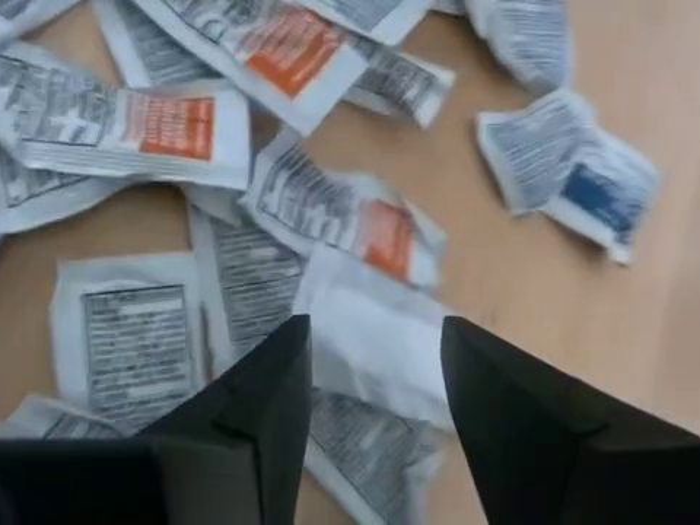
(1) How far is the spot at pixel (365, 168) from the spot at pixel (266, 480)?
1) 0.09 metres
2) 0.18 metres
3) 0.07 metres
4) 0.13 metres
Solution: 1
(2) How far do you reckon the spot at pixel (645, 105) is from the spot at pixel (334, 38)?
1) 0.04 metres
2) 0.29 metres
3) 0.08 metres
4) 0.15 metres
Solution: 4
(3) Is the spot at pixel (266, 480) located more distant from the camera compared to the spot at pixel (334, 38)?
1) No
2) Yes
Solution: 1
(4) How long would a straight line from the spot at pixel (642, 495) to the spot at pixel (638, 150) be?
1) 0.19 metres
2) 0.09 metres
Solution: 1
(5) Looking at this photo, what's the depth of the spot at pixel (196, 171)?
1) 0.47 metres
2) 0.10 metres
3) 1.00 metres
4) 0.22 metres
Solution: 2
